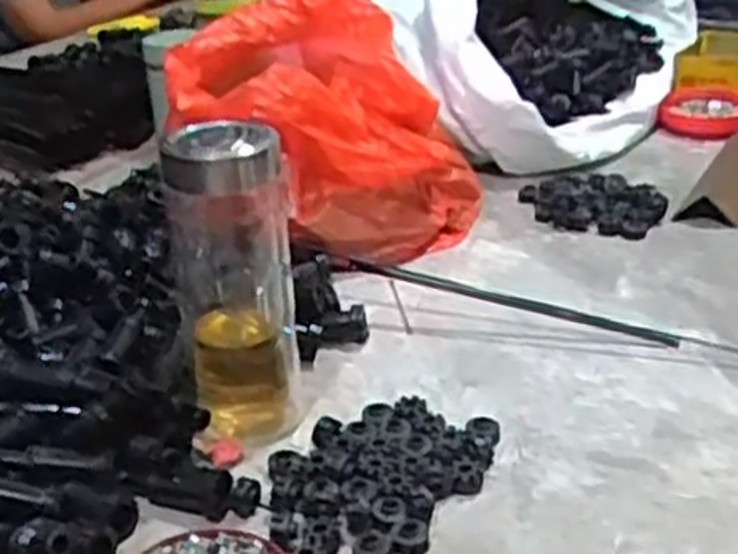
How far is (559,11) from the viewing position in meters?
1.080

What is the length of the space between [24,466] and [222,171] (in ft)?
0.602

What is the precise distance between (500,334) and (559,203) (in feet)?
0.637

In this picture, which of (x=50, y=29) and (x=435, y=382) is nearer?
(x=435, y=382)

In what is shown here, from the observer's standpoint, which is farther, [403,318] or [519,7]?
[519,7]

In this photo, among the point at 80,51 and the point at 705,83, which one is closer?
the point at 705,83

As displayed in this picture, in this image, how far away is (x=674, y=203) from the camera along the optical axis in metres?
0.862

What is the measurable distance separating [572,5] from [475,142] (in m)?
0.273

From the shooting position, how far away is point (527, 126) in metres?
0.906

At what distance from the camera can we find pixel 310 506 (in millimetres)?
523

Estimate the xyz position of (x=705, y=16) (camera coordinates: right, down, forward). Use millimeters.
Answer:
(391, -303, 1235)

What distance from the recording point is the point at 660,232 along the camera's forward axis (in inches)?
32.00

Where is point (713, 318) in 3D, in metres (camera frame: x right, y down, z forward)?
(0.226, 0.027, 0.699)

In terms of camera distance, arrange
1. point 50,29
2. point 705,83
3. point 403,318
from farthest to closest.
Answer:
point 50,29 → point 705,83 → point 403,318

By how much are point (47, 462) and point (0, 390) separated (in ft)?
0.179

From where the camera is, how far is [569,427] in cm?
59.7

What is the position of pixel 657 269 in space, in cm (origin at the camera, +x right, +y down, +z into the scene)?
(20.6, -0.6, 76.0)

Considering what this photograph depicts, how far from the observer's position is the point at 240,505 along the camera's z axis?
1.730ft

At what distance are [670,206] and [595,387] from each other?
28.1 centimetres

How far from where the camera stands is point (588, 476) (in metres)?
0.555

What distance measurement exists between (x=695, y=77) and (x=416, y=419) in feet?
1.968

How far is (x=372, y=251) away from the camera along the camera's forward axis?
2.579 ft

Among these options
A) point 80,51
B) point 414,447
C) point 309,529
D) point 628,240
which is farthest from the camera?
point 80,51
